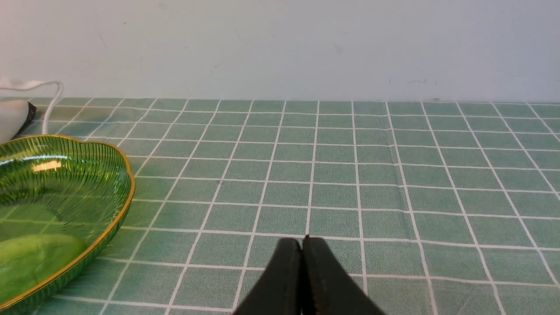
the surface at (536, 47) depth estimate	49.3 cm
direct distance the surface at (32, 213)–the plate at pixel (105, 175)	6.9 cm
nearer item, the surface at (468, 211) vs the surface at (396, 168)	the surface at (468, 211)
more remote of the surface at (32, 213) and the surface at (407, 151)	the surface at (407, 151)
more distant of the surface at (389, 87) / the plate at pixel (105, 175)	the surface at (389, 87)
